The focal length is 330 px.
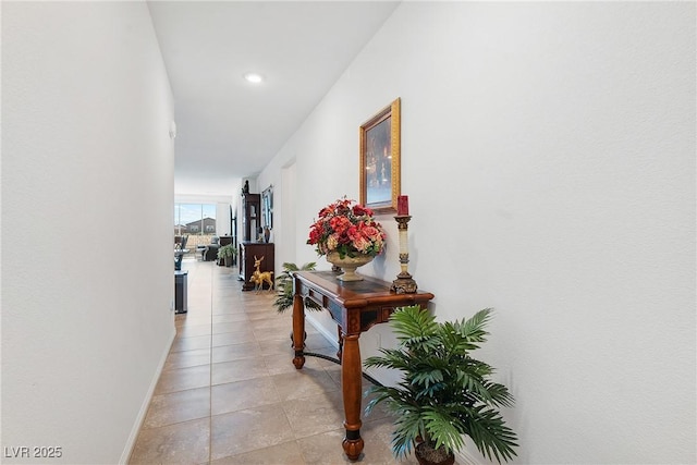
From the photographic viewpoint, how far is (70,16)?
1.04 meters

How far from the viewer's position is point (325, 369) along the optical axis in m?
2.65

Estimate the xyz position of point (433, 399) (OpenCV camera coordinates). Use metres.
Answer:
(0.31, 0.60, 1.19)

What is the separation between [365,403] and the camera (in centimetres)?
216

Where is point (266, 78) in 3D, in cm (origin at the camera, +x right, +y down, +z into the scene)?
(-76, -142, 304)

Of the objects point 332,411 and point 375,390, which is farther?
point 332,411

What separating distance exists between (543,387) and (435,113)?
1.34 metres

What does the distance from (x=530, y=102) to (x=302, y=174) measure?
3.24 metres

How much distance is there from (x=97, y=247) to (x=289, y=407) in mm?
1444

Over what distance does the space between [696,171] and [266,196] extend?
6.69 m

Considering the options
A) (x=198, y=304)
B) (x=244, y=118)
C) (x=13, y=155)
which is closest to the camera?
(x=13, y=155)

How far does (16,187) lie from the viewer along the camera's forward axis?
78 centimetres

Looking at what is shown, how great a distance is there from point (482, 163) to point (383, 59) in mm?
1265

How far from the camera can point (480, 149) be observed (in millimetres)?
1442

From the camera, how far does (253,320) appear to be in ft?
13.2

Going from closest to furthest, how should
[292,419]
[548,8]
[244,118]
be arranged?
1. [548,8]
2. [292,419]
3. [244,118]

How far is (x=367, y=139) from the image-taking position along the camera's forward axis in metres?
2.48

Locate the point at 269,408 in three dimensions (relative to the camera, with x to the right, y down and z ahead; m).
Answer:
(-0.49, 1.10, 2.05)

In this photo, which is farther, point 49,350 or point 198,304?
point 198,304

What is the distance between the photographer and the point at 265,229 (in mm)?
6832

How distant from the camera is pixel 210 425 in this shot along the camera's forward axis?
1874 mm

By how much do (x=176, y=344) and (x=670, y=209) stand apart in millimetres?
3564

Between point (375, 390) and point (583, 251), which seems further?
point (375, 390)
